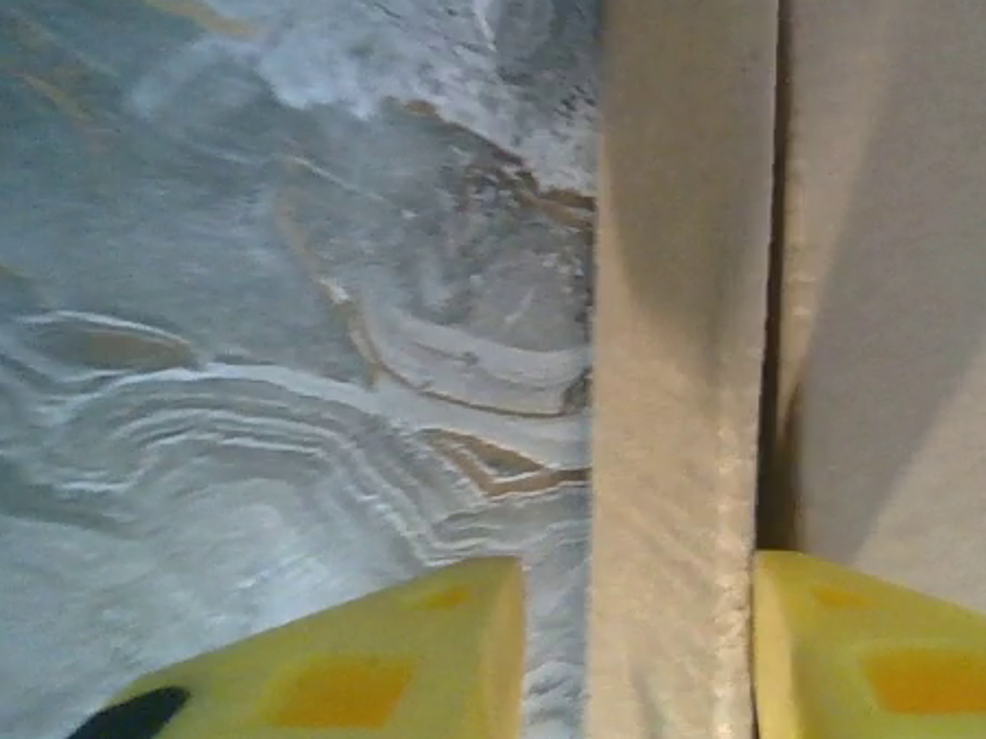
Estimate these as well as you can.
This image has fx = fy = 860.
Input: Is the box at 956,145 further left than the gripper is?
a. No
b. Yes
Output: a
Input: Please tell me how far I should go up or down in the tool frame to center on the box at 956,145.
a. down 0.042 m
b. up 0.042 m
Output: b
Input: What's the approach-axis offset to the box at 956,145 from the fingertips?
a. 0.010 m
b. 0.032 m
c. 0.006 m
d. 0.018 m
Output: b
